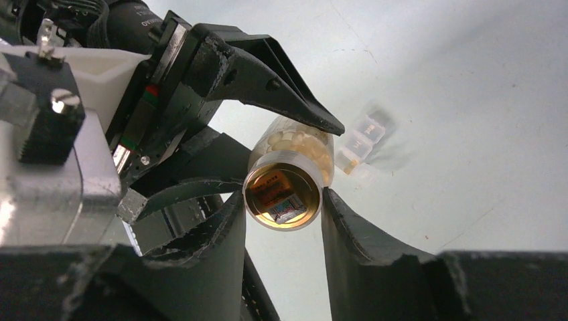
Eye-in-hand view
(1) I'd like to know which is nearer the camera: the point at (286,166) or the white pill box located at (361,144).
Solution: point at (286,166)
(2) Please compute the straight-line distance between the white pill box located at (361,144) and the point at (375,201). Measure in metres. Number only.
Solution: 0.085
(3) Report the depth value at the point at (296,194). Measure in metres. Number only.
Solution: 0.140
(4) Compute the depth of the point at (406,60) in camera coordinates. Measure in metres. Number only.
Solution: 0.433
